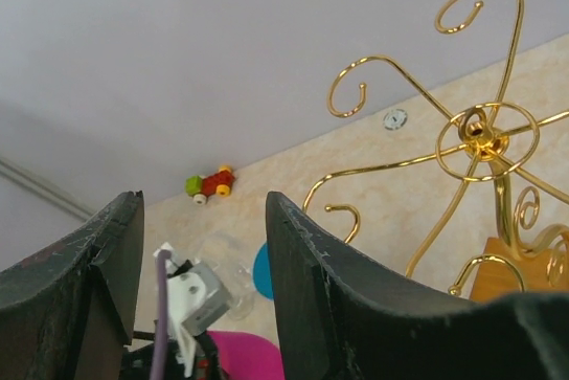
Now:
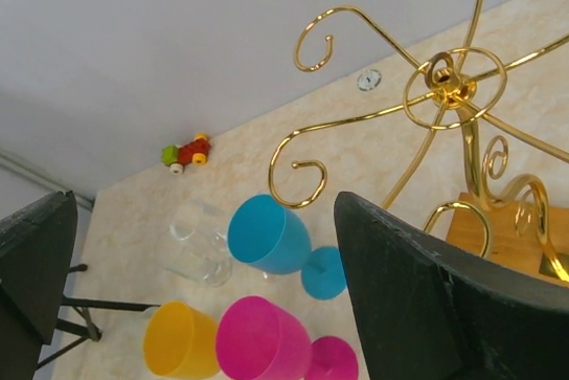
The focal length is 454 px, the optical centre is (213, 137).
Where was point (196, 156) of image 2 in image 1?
[219, 187]
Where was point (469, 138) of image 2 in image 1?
[500, 189]
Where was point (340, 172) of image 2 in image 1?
[365, 210]
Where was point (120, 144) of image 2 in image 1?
[146, 173]
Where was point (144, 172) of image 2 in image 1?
[168, 201]
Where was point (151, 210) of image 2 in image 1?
[173, 240]
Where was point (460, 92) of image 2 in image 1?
[493, 145]
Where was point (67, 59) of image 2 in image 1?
[100, 90]
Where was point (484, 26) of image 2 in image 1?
[512, 71]
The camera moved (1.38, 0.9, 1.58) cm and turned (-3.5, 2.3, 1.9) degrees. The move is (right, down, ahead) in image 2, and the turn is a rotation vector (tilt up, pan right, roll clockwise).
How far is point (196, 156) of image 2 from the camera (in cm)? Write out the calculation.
In image 1: (219, 187)
Lens distortion: small
With the camera's turn undone = (219, 187) rotated by (3.5, -2.3, -1.9) degrees = (202, 159)
Parallax in x = 202 - 196 = 6 px, too small to triangulate
Depth by eye ≈ 90.9 cm
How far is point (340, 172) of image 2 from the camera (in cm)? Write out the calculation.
In image 1: (365, 210)
Lens distortion: small
With the camera's turn undone = (365, 210) rotated by (3.5, -2.3, -1.9) degrees = (346, 176)
Parallax in x = 346 - 340 = 6 px, too small to triangulate
Depth by eye ≈ 68.7 cm
